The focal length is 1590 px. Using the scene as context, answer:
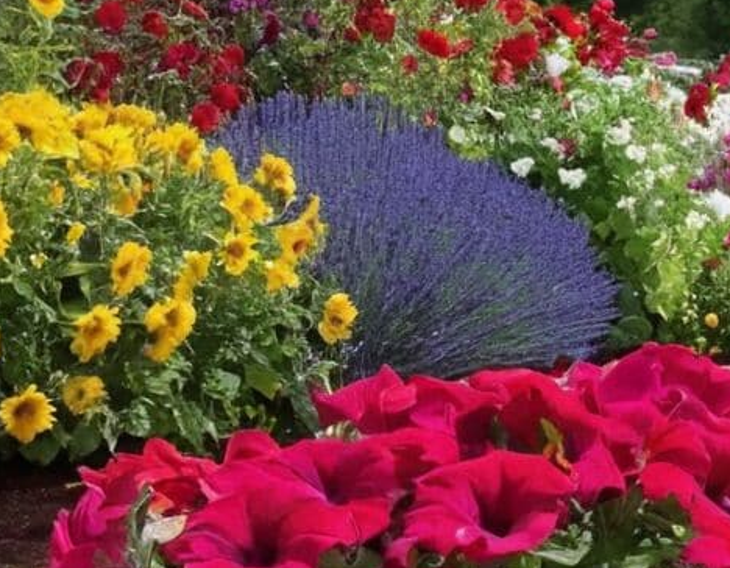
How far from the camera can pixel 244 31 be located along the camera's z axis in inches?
314

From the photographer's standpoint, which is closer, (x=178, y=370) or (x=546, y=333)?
(x=178, y=370)

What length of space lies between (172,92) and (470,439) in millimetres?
5389

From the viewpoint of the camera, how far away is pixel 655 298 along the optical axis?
677 centimetres

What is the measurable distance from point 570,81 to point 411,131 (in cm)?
179

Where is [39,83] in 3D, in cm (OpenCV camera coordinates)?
(-107, -67, 524)

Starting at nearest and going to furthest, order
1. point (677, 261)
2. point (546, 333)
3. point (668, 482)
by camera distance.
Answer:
point (668, 482) → point (546, 333) → point (677, 261)

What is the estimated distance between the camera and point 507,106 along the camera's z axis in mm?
7377

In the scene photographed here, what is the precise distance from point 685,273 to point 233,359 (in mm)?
3417

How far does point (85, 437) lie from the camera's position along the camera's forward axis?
375 cm

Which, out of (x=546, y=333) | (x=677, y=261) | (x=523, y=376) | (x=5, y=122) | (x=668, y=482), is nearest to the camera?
(x=668, y=482)

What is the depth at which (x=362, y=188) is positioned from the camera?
5020 millimetres

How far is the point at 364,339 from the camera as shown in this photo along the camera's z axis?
4.68m

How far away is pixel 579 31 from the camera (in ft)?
27.1

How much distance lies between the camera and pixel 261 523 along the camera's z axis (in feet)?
4.28

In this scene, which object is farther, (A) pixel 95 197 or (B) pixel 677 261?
(B) pixel 677 261

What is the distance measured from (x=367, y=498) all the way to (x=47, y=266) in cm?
253

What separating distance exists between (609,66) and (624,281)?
168 centimetres

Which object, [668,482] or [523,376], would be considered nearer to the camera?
[668,482]

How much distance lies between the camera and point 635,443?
144 centimetres

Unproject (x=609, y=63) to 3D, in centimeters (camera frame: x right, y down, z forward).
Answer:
(115, -105, 792)

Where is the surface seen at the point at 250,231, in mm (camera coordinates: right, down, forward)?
(-292, -133, 4067)

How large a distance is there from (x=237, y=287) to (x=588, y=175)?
301 cm
